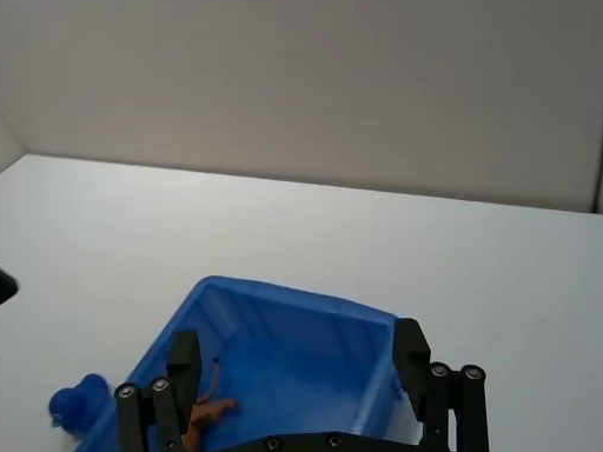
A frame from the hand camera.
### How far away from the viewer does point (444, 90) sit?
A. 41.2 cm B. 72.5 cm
A

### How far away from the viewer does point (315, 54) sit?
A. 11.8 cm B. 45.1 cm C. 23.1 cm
B

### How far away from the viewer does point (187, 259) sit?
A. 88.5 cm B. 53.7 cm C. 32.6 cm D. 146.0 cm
B

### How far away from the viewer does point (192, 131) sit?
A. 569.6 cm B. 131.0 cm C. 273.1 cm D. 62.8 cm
D

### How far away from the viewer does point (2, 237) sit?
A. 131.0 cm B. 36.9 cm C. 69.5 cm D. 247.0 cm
C

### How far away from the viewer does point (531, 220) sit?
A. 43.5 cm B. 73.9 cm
A

